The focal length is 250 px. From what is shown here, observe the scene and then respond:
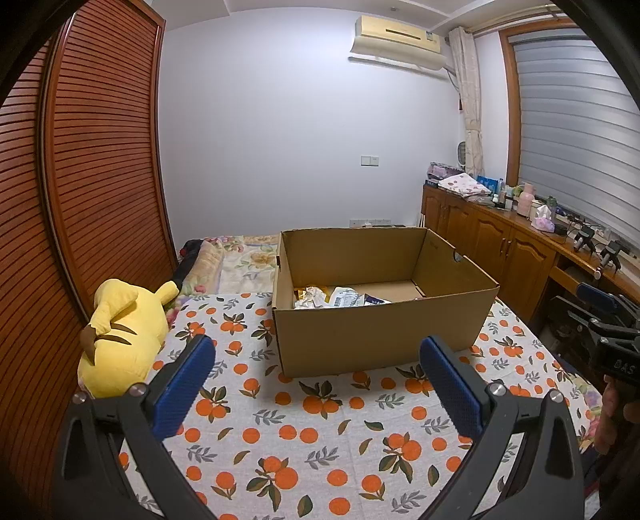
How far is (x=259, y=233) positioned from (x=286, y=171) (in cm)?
61.6

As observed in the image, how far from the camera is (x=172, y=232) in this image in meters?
2.08

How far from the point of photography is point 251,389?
287 millimetres

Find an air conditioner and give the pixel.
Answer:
[397,40]

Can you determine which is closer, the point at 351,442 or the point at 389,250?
the point at 351,442

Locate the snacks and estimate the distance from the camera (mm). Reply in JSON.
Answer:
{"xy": [340, 298], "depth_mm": 444}

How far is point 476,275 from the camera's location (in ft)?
1.08

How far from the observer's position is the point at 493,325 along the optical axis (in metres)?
0.38

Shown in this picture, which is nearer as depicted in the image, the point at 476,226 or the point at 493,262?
the point at 493,262

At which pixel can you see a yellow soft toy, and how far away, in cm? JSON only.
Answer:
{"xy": [119, 340], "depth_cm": 39.4}

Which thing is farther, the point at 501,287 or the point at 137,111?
the point at 501,287

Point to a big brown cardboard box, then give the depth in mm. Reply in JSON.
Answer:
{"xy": [380, 320], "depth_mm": 266}

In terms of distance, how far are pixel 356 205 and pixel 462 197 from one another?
3.227 ft

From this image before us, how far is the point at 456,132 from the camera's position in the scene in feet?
6.44

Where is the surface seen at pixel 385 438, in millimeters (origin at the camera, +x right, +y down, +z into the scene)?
(76, 197, 222)

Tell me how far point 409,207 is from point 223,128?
1895 millimetres

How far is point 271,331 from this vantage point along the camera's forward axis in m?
0.39

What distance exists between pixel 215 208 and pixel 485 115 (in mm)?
2623

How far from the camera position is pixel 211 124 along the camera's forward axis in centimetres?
169.3

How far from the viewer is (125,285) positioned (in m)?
0.50

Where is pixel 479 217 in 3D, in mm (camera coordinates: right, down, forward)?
(1172, -353, 1487)
